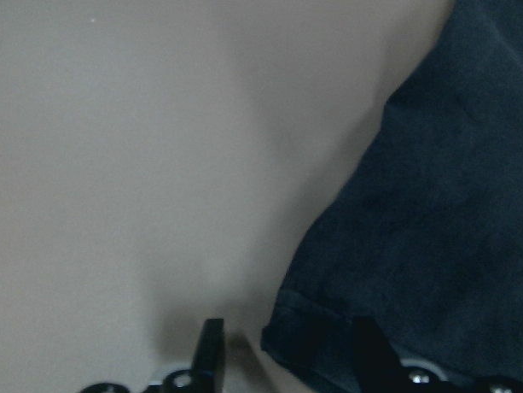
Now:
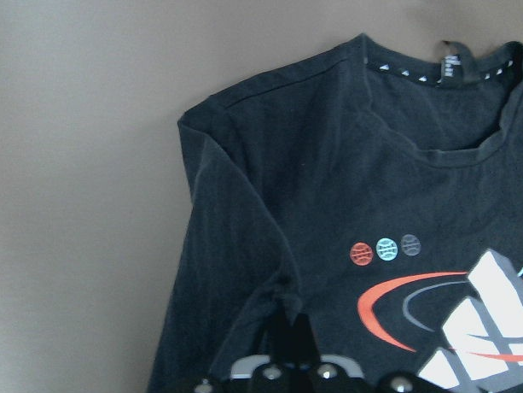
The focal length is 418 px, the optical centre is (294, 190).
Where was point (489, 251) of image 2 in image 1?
out of view
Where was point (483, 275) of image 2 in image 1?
out of view
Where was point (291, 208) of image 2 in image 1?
out of view
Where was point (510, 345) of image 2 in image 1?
out of view
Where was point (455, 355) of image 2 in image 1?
out of view
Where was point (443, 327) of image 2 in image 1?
out of view
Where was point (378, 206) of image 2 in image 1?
out of view
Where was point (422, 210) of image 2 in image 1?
out of view
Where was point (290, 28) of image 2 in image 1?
out of view
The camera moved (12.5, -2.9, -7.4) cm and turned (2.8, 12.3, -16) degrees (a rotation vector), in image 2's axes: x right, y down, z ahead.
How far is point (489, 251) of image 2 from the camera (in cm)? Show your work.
In image 1: out of view, so can't triangulate
Depth by eye ≈ 35.2 cm
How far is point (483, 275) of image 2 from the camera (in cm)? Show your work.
In image 1: out of view, so can't triangulate
Depth by eye ≈ 34.3 cm
